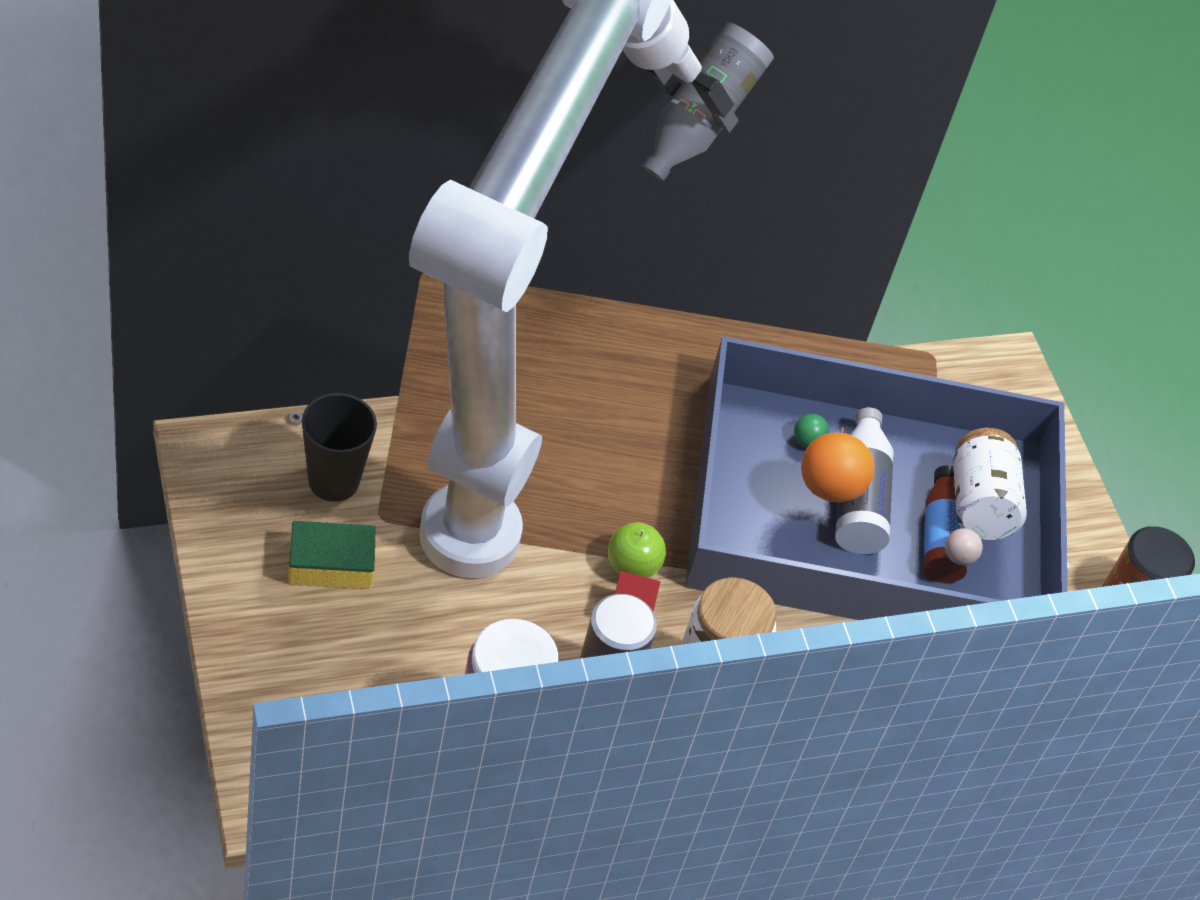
the jar at (989, 484) distance to camera - 2.34 m
the bottle at (941, 528) depth estimate - 2.39 m
the spot at (469, 534) z-depth - 2.29 m
measured depth of the spot at (508, 122) - 1.95 m
